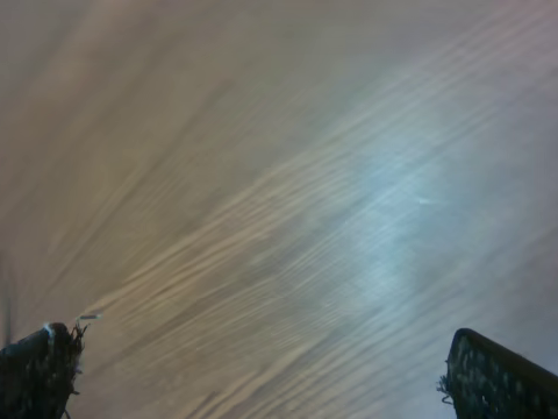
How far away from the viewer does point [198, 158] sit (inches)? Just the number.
16.8

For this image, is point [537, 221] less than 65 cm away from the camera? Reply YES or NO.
YES.

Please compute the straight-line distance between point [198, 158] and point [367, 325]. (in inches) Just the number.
9.9

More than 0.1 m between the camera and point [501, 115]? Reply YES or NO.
YES.

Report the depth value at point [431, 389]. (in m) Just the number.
0.313

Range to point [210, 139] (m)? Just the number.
0.421

